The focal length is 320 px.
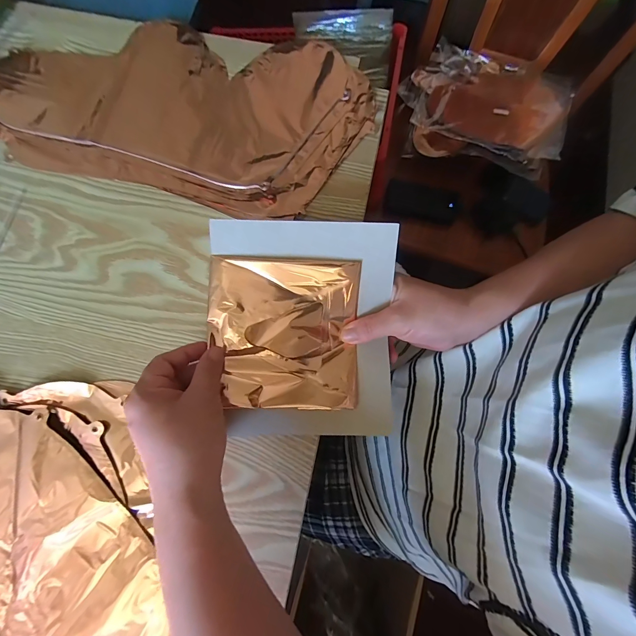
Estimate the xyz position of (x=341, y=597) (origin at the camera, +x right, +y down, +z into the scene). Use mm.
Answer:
(43, 529, 610)

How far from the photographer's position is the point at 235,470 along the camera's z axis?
28.9 centimetres

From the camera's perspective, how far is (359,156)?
36.6 cm

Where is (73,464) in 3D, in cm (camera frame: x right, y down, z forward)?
(-22.0, 13.1, 28.2)

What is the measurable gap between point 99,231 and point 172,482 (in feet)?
0.945

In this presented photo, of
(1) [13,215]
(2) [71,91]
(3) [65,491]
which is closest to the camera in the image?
(3) [65,491]

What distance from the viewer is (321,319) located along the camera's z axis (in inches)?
11.64

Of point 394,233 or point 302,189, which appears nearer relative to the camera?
point 394,233

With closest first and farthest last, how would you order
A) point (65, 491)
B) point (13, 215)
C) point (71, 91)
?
point (65, 491), point (13, 215), point (71, 91)

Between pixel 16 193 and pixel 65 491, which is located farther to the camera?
pixel 16 193

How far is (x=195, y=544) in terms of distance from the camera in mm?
179

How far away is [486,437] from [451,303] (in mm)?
106

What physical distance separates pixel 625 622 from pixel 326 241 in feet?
0.896

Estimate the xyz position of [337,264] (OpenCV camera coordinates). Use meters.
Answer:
(0.017, -0.047, 0.287)

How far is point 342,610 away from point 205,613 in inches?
22.77

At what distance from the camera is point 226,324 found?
0.286 m

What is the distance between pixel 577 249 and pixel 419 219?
17.52 inches

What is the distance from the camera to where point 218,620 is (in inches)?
6.87

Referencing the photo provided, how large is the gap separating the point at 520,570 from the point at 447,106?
798mm

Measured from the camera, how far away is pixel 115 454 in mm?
291

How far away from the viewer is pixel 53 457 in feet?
0.923

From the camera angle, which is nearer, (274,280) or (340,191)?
(274,280)

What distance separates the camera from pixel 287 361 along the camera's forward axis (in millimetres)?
290
